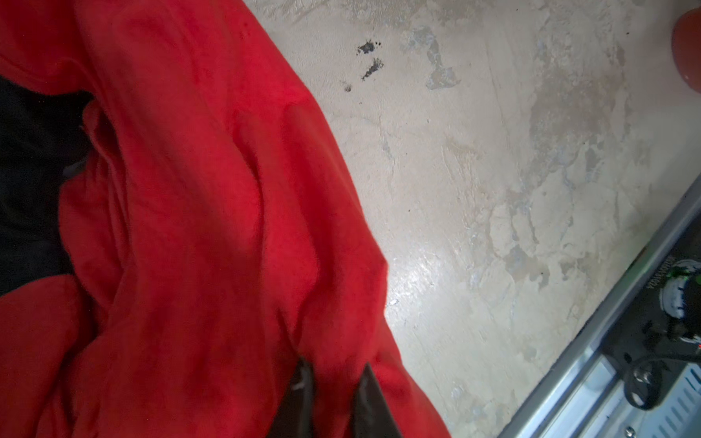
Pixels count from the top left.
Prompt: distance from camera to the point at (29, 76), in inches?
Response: Approx. 4.9 in.

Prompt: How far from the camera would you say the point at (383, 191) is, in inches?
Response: Approx. 8.8 in.

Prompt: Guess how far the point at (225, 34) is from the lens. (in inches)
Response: Approx. 5.1 in.

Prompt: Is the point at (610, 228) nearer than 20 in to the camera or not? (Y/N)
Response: Y.

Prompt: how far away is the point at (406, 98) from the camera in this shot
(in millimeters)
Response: Approx. 231 mm.

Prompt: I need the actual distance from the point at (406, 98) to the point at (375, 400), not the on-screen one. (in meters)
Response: Approx. 0.219 m.

